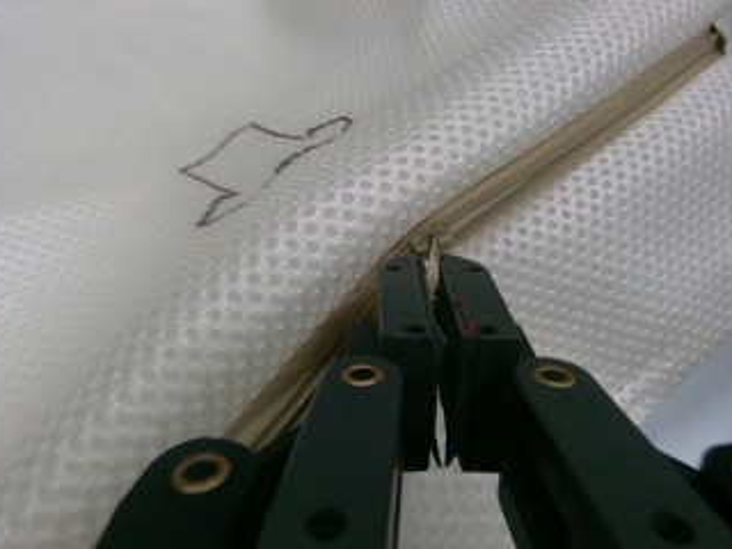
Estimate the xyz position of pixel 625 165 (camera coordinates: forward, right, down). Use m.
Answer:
(0.121, 0.064, -0.027)

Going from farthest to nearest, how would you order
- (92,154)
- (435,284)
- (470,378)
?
1. (92,154)
2. (435,284)
3. (470,378)

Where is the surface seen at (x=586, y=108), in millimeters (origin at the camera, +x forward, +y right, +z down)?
(122, 55, -41)

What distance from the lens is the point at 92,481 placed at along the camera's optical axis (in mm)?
87

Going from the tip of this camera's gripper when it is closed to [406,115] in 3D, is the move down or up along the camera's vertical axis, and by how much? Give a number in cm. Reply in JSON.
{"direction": "up", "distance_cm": 4.6}

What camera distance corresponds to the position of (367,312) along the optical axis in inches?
4.13

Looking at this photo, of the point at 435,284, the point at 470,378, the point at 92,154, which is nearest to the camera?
the point at 470,378

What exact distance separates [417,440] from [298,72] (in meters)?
0.227

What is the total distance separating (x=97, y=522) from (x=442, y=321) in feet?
0.228

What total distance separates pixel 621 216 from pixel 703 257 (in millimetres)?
30

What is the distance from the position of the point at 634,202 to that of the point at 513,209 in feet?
0.107

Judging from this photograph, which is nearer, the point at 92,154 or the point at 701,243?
the point at 701,243

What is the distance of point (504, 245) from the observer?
110 millimetres

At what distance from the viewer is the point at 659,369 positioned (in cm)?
12.4

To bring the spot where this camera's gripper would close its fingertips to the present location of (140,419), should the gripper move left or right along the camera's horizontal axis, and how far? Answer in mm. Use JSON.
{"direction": "left", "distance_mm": 54}

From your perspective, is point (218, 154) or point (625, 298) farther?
point (218, 154)

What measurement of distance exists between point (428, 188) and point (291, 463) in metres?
0.069

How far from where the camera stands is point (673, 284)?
12.3 cm

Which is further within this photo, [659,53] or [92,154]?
[92,154]

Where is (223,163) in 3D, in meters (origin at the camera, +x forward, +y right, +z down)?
(0.198, -0.056, -0.044)

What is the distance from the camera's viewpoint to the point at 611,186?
118 millimetres

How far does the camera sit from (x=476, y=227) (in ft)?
0.367

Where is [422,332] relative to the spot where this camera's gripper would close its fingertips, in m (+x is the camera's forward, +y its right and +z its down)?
(-0.035, -0.004, 0.002)

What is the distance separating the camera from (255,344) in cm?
9.6

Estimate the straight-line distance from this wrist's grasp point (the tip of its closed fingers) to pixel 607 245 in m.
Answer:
0.047

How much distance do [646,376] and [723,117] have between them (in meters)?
0.077

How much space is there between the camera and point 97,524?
8.6cm
